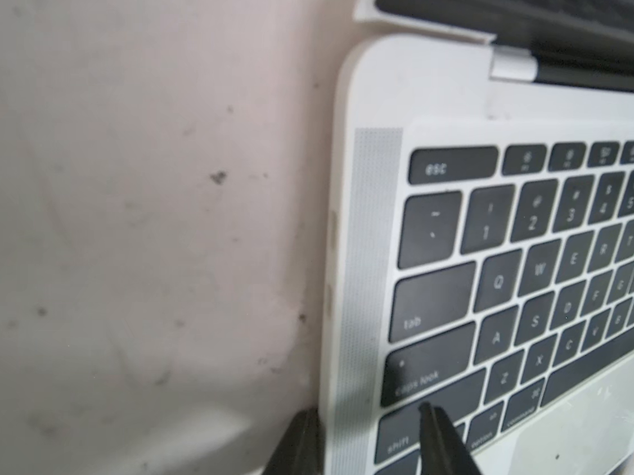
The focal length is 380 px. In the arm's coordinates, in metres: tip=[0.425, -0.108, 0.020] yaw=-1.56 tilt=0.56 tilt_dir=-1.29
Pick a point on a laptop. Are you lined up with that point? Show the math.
Laptop: at (569, 118)
Where the gripper would land: (369, 430)
Error right in the picture ≈ 0.056 m
Error up in the picture ≈ 0.069 m
Picture right, in the arm's axes = (cos(yaw), sin(yaw)) = (cos(-1.56), sin(-1.56)) = (0.011, -1.000)
Picture up, in the arm's axes = (-sin(yaw), cos(yaw)) = (1.000, 0.011)
Move = error right · picture right + error up · picture up = 0.056 · (0.011, -1.000) + 0.069 · (1.000, 0.011) = (0.070, -0.055) m
New position = tip + move = (0.425, -0.108) + (0.070, -0.055) = (0.495, -0.163) m
Distance to move = √(0.070² + (-0.055)²) = 0.089 m
Lined up (within 0.02 m)? 0.089 ≥ 0.02, so no
